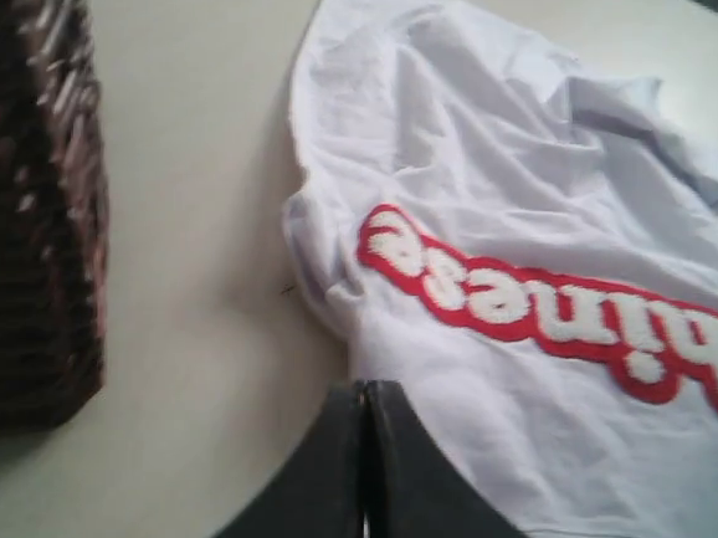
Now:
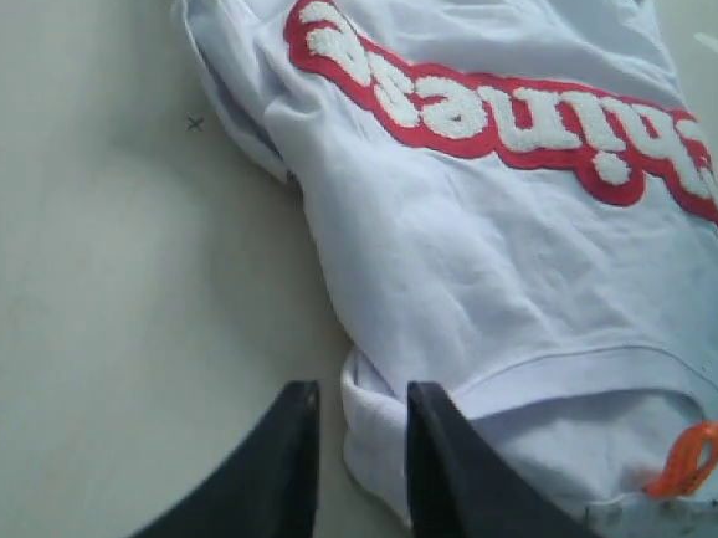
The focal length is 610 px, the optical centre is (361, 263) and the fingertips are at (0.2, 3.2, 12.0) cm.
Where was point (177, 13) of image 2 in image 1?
[281, 215]
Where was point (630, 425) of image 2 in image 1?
out of view
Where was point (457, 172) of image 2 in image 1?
[490, 352]
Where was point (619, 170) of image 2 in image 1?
[651, 370]
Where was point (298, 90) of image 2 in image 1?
[353, 278]
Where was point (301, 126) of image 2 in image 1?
[349, 305]
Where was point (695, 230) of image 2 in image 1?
out of view
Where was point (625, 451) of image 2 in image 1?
out of view
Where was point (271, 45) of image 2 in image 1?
[346, 241]
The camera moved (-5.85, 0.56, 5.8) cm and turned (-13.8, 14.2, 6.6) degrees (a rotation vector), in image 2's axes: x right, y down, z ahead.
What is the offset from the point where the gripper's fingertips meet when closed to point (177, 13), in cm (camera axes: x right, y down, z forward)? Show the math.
Same point in image 1: (281, 215)
Lens distortion: small
Without the rotation = (281, 215) rotated by (13.8, -14.2, -6.6) degrees = (95, 72)
Shift in x = 95 − 177 = -82 px
Pixels from centre = 95 − 361 = -266 px
Depth = (focal length × move right − pixels from centre × move ahead) ÷ shift = (610 × (-5.85) − (-266) × 5.8) ÷ (-82) = (-3568.5 − (-1542.8)) ÷ (-82) = -2025.7 ÷ (-82) = 24.7 cm
Right of the camera ≈ -7.4 cm
Down from the camera ≈ -10.0 cm
Offset = (right, down, depth) − fingertips = (-7.4, -10.0, 24.7) − (0.2, 3.2, 12.0) = (-7.6, -13.2, 12.7) cm
Between the fingers? no
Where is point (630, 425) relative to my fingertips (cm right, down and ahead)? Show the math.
Same point in image 1: out of view, so can't triangulate
Depth by eye ≈ 24.8 cm
Right of the camera ≈ 10.8 cm
Down from the camera ≈ 6.5 cm
Offset = (right, down, depth) − fingertips = (10.8, 6.5, 24.8) − (0.2, 3.2, 12.0) = (10.6, 3.3, 12.8) cm
Between the fingers? no
